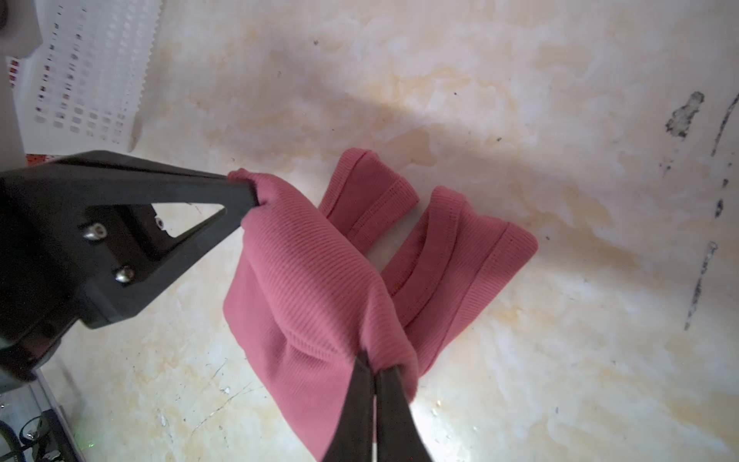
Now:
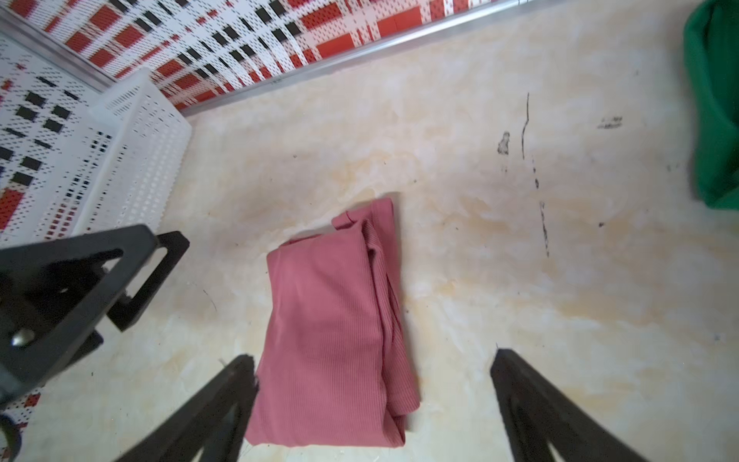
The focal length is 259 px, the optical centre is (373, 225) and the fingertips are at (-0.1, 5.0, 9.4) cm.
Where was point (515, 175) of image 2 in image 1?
[682, 182]
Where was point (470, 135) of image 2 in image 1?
[624, 81]
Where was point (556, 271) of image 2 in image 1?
[690, 355]
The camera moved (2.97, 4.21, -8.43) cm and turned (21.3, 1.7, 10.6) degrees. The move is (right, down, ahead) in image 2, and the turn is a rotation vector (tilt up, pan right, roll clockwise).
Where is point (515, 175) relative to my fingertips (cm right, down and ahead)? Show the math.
In image 1: (682, 182)
Lens distortion: small
Without the rotation = (682, 182) rotated by (-21.3, -1.7, -10.6) degrees = (652, 226)
Disparity in x = 652 - 515 = 137 px
Pixels from centre = 652 - 373 = 279 px
Depth = (focal length · move right - pixels from centre · move ahead) / disparity = (259 · 2.97 - 279 · (-8.43)) / 137 = (769.23 - (-2351.97)) / 137 = 3121.2 / 137 = 22.8 cm
Right of the camera ≈ 12.4 cm
Down from the camera ≈ -4.1 cm
From the fingertips = (right, down, depth) - fingertips = (12.4, -4.1, 22.8) - (-0.1, 5.0, 9.4) = (12.5, -9.1, 13.4) cm
Between the fingers? no
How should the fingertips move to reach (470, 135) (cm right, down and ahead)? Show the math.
In image 1: (624, 81)
Lens distortion: small
Without the rotation = (624, 81) rotated by (-21.3, -1.7, -10.6) degrees = (559, 157)
Disparity in x = 559 - 470 = 89 px
Pixels from centre = 559 - 373 = 186 px
Depth = (focal length · move right - pixels from centre · move ahead) / disparity = (259 · 2.97 - 186 · (-8.43)) / 89 = (769.23 - (-1567.98)) / 89 = 2337.21 / 89 = 26.3 cm
Right of the camera ≈ 9.8 cm
Down from the camera ≈ -8.5 cm
From the fingertips = (right, down, depth) - fingertips = (9.8, -8.5, 26.3) - (-0.1, 5.0, 9.4) = (9.9, -13.5, 16.9) cm
Between the fingers? no
